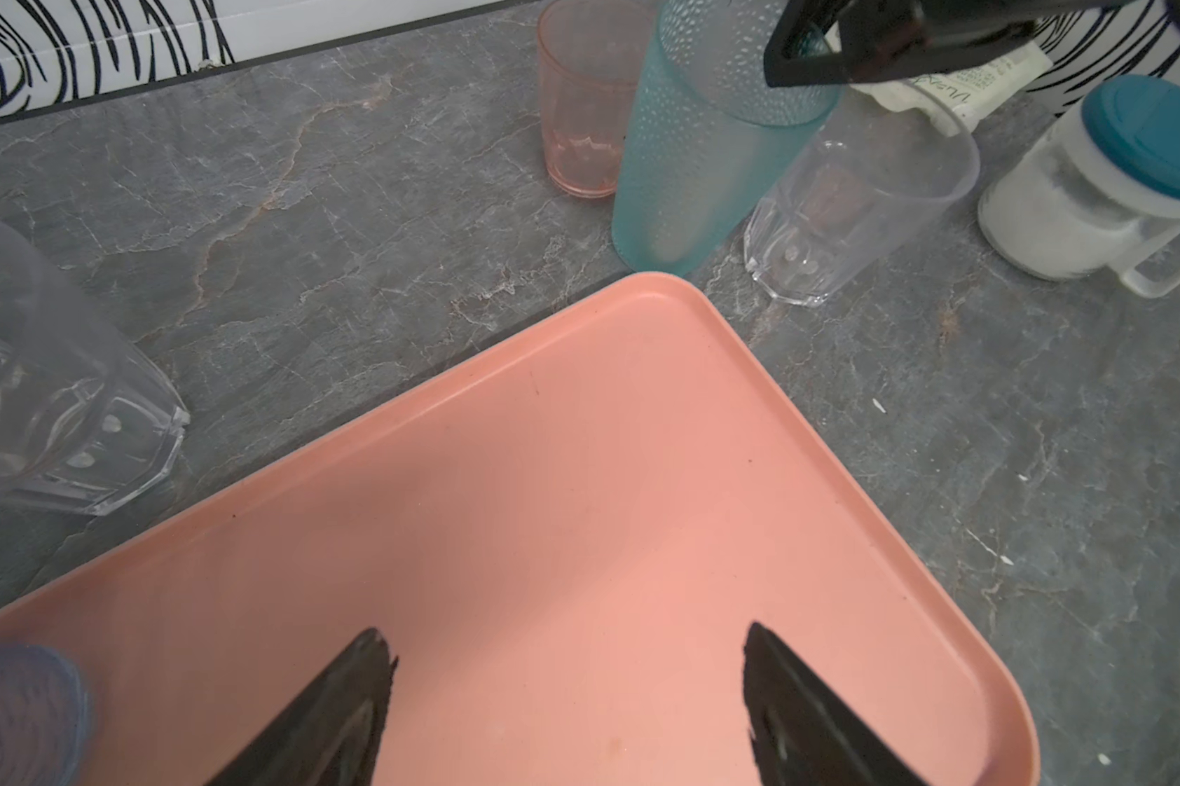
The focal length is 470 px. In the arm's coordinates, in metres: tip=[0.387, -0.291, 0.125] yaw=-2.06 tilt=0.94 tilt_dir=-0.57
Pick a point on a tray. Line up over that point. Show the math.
Tray: pixel (594, 503)
Spot straight below the gripper: (535, 643)
Gap right in the image ≈ 0.028 m
Gap up in the image ≈ 0.054 m
Image right, in the arm's axes = (cos(yaw), sin(yaw)) = (cos(-2.06), sin(-2.06)) = (-0.470, -0.883)
Image up, in the arm's axes = (-sin(yaw), cos(yaw)) = (0.883, -0.470)
Move = gap right × image right + gap up × image up = 0.028 × (-0.470, -0.883) + 0.054 × (0.883, -0.470) = (0.035, -0.050) m
Target = tip + move = (0.387, -0.291) + (0.035, -0.050) = (0.422, -0.341) m
Distance to move = √(0.035² + (-0.050)²) = 0.061 m
Lined up to begin with (within 0.02 m)? 0.061 ≥ 0.02, so no
